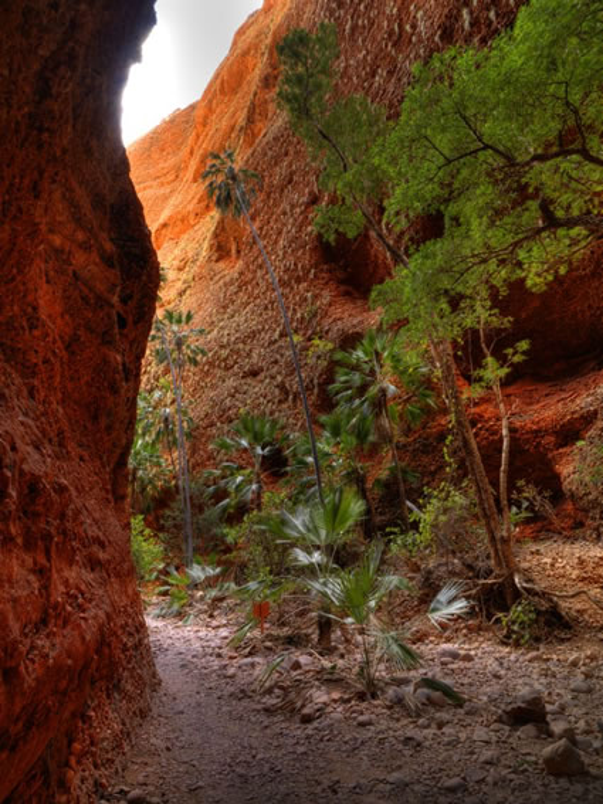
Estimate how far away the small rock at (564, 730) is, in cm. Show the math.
Opposite edges: (550, 731), (575, 731)
Physical span ≈ 18.8 cm
Span in the image = 575 − 550 = 25 px
Focal length ≈ 440 px
Distance = focal length × physical span ÷ span in the image = 440 × 18.8 ÷ 25 = 330.9 cm
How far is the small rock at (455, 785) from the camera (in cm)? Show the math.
Opposite edges: (441, 788), (465, 781)
Physical span ≈ 16.3 cm
Span in the image = √((465 − 441)² + (788 − 781)²) = 25 px
Distance = focal length × physical span ÷ span in the image = 440 × 16.3 ÷ 25 = 286.9 cm
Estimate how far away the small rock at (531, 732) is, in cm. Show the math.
Opposite edges: (518, 733), (547, 733)
Physical span ≈ 23.0 cm
Span in the image = 547 − 518 = 29 px
Distance = focal length × physical span ÷ span in the image = 440 × 23.0 ÷ 29 = 349.0 cm
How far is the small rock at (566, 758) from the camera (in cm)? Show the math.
Opposite edges: (541, 761), (584, 761)
Physical span ≈ 27.5 cm
Span in the image = 584 − 541 = 43 px
Distance = focal length × physical span ÷ span in the image = 440 × 27.5 ÷ 43 = 281.4 cm
